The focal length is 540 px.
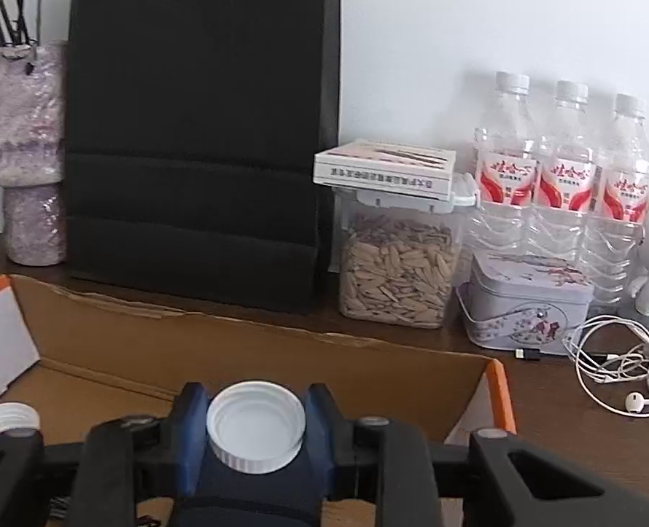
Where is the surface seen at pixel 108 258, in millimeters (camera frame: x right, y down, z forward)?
(-213, -5, 506)

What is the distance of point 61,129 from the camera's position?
484 millimetres

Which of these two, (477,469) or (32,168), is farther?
(32,168)

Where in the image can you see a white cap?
(255,425)

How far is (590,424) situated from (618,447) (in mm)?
30

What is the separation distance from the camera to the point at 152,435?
0.313ft

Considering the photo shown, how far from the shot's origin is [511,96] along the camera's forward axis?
1.566 ft

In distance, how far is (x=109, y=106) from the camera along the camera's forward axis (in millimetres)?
458

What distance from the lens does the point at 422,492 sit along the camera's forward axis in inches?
2.90

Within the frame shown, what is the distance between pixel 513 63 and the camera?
492 mm

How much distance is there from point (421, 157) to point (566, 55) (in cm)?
22.0

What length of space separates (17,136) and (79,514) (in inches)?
20.04

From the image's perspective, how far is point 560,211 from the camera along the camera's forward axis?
48.1cm

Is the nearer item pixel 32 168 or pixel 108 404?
pixel 108 404

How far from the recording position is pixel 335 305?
0.501m

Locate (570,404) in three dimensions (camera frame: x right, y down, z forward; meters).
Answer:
(0.189, 0.104, 0.372)

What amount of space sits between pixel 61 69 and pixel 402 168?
34.8cm

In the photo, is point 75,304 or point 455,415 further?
point 75,304
